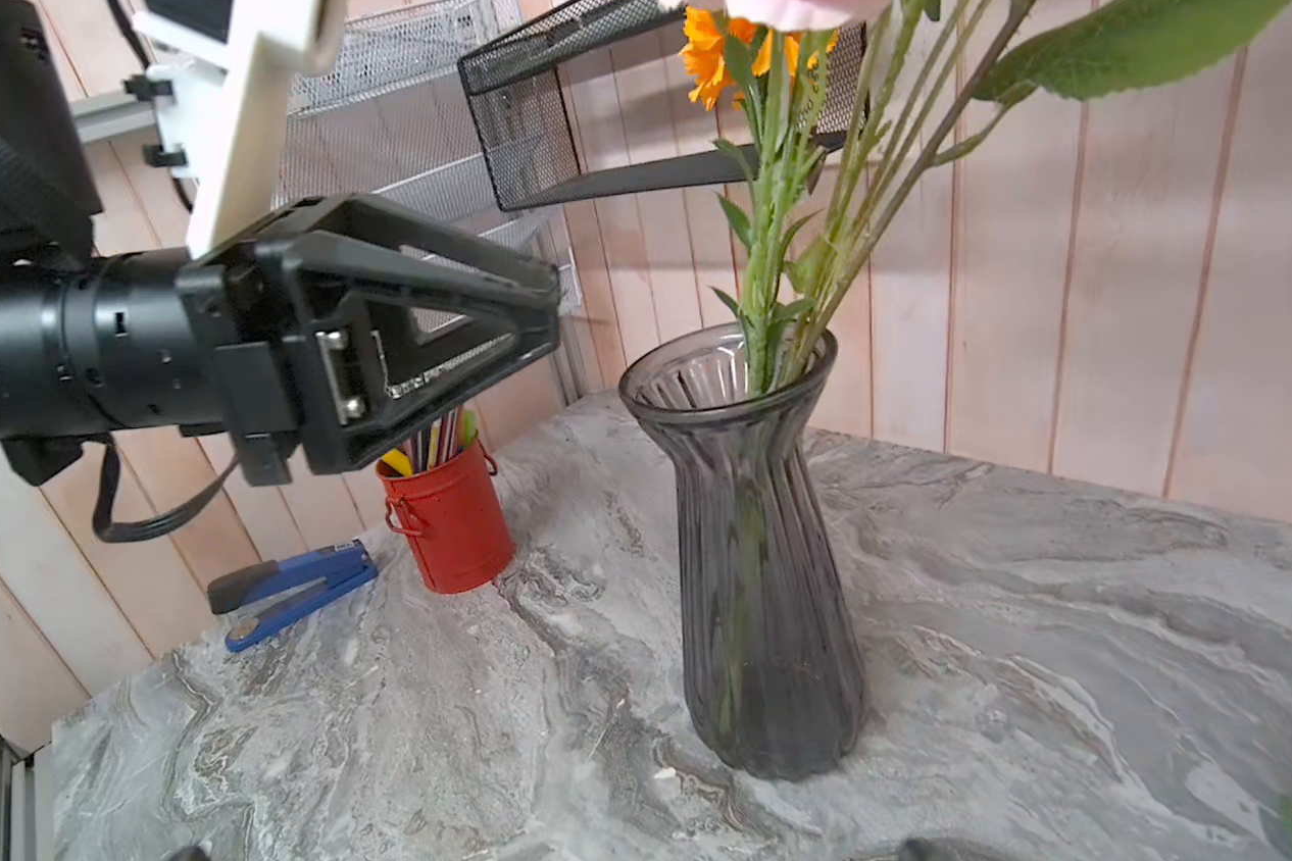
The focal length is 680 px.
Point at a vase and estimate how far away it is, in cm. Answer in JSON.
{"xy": [768, 570], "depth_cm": 31.1}
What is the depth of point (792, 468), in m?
0.30
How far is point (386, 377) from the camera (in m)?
0.21
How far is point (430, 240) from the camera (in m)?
0.21
